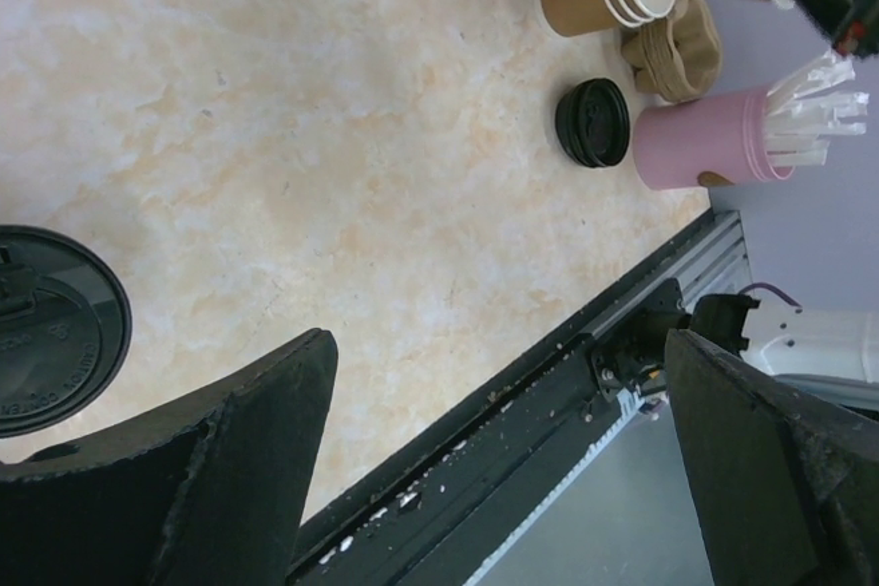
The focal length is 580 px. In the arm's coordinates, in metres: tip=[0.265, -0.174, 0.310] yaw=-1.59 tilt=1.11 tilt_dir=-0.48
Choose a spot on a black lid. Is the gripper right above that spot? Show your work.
Black lid: pixel (26, 305)
Where the gripper would land: (188, 314)
Gap right in the image: about -0.087 m
Gap up in the image: about 0.006 m
Image right, in the arm's axes = (cos(yaw), sin(yaw)) = (cos(-1.59), sin(-1.59)) = (-0.019, -1.000)
Image up, in the arm's axes = (-sin(yaw), cos(yaw)) = (1.000, -0.019)
Move = gap right * image right + gap up * image up = -0.087 * (-0.019, -1.000) + 0.006 * (1.000, -0.019) = (0.008, 0.087) m
New position = tip + move = (0.265, -0.174) + (0.008, 0.087) = (0.273, -0.087) m
Distance to move = sqrt(0.008^2 + 0.087^2) = 0.087 m
Lined up (within 0.02 m)? 0.087 >= 0.02, so no
